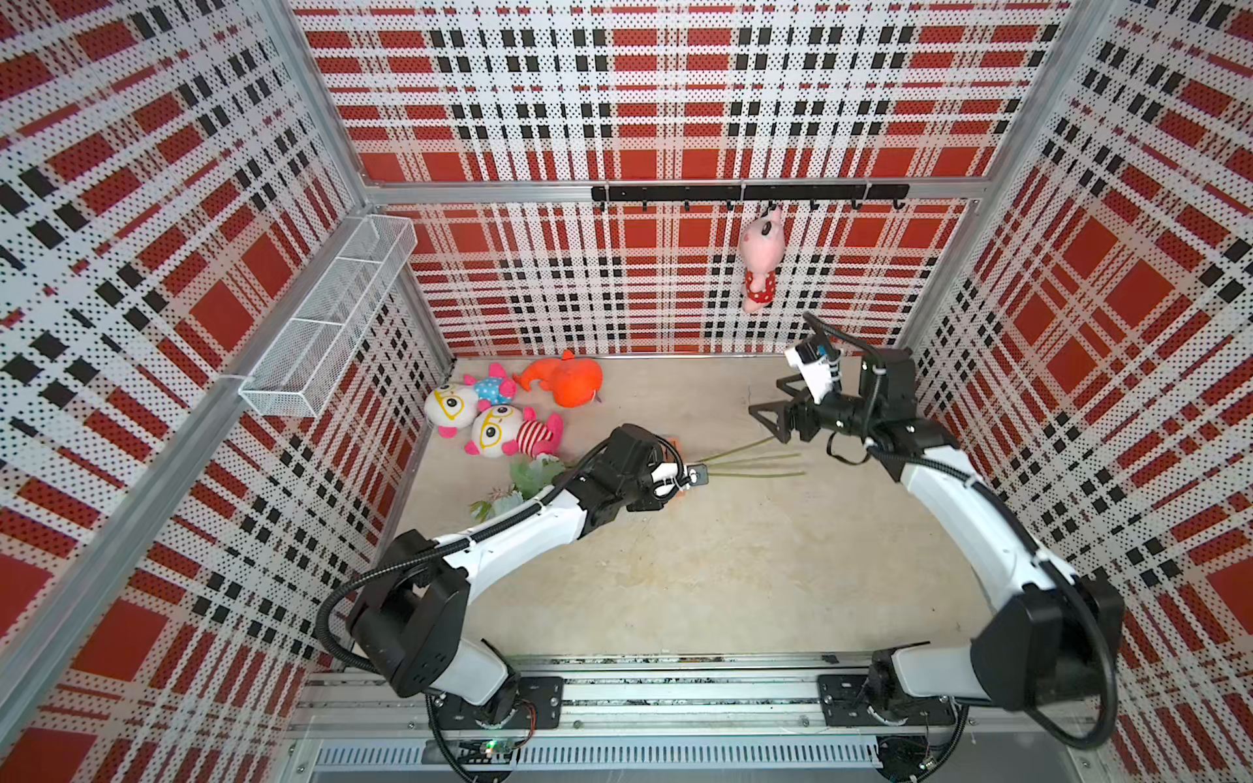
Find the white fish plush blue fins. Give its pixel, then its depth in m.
(449, 405), 1.046 m
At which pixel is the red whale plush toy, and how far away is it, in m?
(572, 380), 1.098 m
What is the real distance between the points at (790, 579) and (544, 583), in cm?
45.2
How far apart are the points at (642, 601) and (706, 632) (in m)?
0.12
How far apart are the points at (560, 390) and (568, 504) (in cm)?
56.1
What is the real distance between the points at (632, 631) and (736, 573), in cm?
21.4
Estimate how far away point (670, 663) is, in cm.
81.3
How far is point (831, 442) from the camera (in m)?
0.73
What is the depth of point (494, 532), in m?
0.49
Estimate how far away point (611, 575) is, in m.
0.88
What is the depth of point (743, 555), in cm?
91.4
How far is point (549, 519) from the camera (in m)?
0.55
